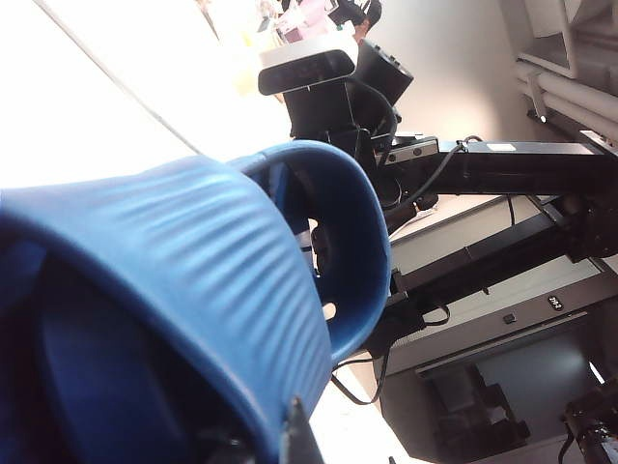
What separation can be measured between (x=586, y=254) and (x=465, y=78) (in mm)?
2522

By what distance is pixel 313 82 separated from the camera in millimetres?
310

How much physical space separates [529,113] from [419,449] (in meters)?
2.15

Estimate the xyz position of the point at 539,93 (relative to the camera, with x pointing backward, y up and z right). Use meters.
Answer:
(-2.540, 0.806, 1.280)

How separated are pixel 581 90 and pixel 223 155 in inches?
91.45

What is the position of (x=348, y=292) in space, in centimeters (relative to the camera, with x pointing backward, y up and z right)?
(-18.4, -2.5, 1.3)

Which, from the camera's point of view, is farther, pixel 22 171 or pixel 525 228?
pixel 525 228

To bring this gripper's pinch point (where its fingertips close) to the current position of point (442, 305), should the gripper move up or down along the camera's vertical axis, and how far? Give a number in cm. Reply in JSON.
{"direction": "down", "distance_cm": 5.5}

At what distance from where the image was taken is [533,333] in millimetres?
2563

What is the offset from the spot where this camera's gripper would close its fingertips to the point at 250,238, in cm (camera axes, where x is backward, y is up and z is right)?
(-0.4, 3.7, -0.6)

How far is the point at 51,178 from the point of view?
0.880 feet

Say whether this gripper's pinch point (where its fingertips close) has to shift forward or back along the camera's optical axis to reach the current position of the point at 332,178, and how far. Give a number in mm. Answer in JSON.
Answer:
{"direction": "forward", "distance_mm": 77}

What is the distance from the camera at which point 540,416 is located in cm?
254.3

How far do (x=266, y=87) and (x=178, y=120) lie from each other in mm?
200

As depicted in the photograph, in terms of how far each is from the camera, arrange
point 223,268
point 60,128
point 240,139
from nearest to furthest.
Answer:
1. point 223,268
2. point 60,128
3. point 240,139

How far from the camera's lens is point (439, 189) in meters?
0.46

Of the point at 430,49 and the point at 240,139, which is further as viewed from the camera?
the point at 430,49

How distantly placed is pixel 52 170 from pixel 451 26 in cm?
288.6

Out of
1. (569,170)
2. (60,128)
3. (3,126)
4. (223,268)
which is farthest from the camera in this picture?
(569,170)

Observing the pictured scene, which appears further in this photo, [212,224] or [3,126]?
[3,126]

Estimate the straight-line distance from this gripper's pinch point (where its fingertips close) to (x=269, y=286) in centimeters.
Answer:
2.6

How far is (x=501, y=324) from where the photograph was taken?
2.61 m

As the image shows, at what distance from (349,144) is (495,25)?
279.3 centimetres

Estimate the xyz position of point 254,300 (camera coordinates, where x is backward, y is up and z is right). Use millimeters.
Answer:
(-92, -14, -13)

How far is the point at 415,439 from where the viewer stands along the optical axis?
2684 mm

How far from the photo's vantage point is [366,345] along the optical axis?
566 millimetres

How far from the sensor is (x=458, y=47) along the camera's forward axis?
8.902 ft
